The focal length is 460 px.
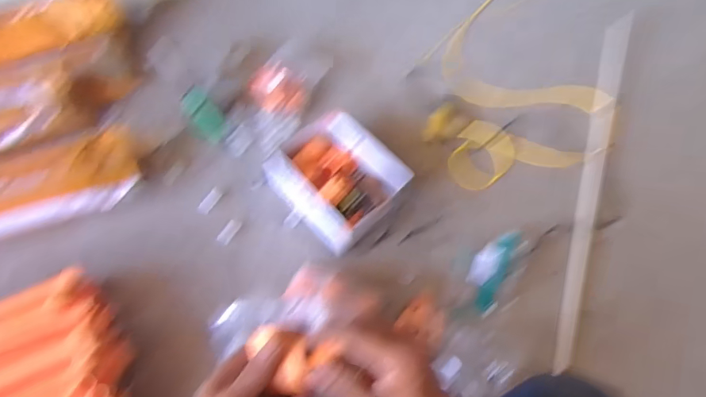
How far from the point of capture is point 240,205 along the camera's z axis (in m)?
1.162

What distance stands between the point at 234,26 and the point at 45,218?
70.0 centimetres

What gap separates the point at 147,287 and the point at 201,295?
0.119 metres

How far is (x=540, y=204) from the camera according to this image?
3.563ft

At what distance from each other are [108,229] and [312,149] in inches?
19.76

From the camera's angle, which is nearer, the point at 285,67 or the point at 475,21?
the point at 285,67

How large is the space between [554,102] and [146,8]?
119.3 cm

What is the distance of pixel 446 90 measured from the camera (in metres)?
1.297

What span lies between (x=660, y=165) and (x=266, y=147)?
950 mm

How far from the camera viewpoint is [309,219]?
108.2 centimetres

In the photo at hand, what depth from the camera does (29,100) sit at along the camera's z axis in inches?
46.28

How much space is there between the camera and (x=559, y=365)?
0.925 meters

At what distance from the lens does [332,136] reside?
111.8 centimetres

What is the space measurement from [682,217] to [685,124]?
10.29 inches

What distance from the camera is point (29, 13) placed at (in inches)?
51.63

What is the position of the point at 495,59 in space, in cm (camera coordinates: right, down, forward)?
(42.0, -40.8, 136.1)

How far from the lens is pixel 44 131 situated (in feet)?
3.733

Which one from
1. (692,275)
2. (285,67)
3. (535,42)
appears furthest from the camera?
(535,42)

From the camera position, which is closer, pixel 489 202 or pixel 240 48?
pixel 489 202

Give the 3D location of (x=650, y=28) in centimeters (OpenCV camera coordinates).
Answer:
(81.2, -46.3, 126.2)

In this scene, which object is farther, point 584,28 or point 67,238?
point 584,28

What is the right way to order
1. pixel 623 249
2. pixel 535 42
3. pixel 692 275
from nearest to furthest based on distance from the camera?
pixel 692 275 < pixel 623 249 < pixel 535 42

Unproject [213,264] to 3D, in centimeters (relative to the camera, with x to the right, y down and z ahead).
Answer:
(-32.8, 15.6, 108.8)
